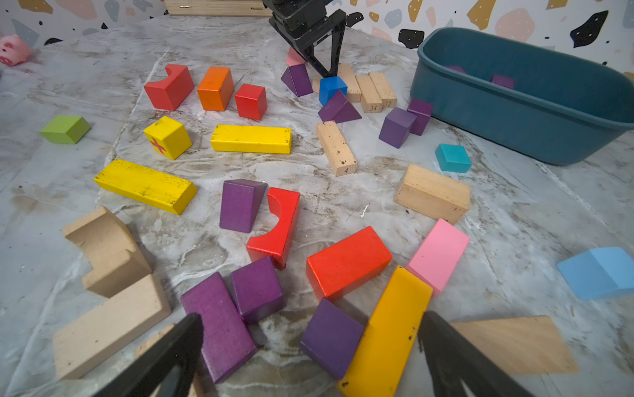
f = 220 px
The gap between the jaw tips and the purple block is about 4.7 centimeters.
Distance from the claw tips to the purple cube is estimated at 6.4 centimeters.
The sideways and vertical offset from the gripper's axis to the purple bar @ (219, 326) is 6.2 centimeters to the left and 4.8 centimeters down.
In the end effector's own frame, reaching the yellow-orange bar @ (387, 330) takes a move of 4.9 centimeters to the right, 5.2 centimeters down and 3.3 centimeters forward.
